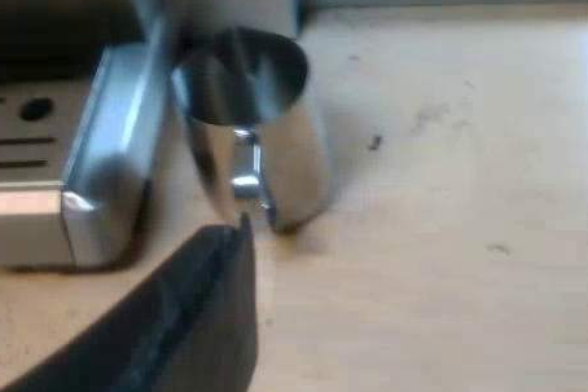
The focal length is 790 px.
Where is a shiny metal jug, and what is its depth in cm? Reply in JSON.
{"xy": [242, 86], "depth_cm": 45.1}
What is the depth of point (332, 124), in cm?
51.2
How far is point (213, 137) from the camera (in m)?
0.397
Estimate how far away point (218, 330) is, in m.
0.098
